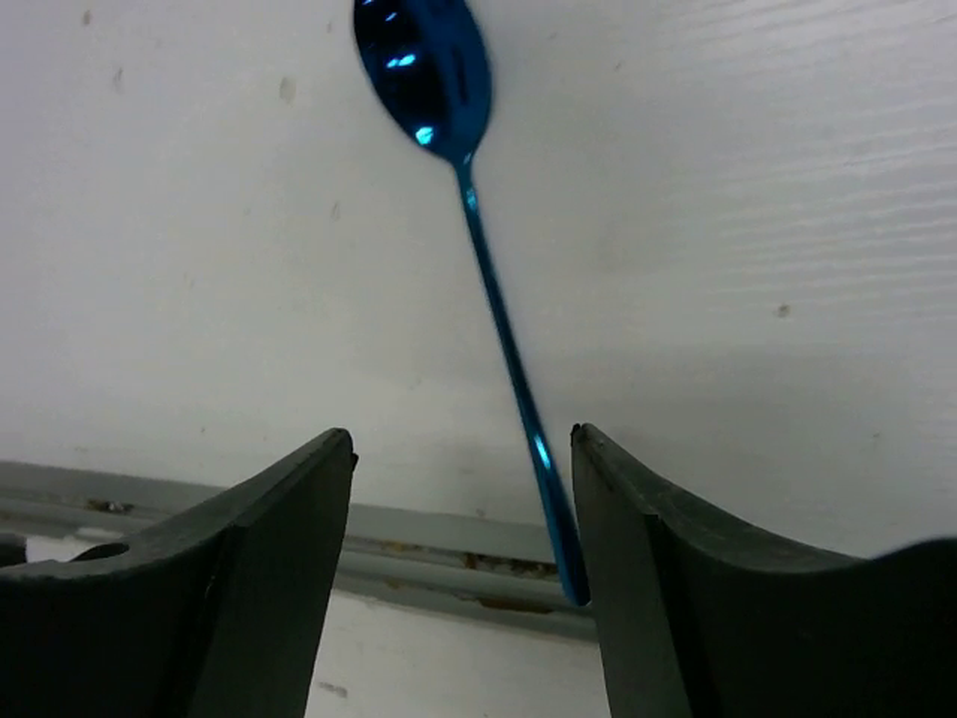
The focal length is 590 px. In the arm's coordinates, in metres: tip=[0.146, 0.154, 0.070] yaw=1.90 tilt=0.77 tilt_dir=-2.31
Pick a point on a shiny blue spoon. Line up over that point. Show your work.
Shiny blue spoon: at (420, 45)
Spot straight below the gripper: (534, 388)
Error right in the image ≈ -0.026 m
Error up in the image ≈ 0.103 m
Image right, in the arm's axes = (cos(yaw), sin(yaw)) = (cos(1.90), sin(1.90)) = (-0.323, 0.946)
Image up, in the arm's axes = (-sin(yaw), cos(yaw)) = (-0.946, -0.323)
Move = error right × image right + error up × image up = -0.026 × (-0.323, 0.946) + 0.103 × (-0.946, -0.323) = (-0.089, -0.058) m
Target = tip + move = (0.146, 0.154) + (-0.089, -0.058) = (0.057, 0.096) m
Distance to move = √((-0.089)² + (-0.058)²) = 0.106 m
Already lined up (within 0.02 m)? 0.106 ≥ 0.02, so no
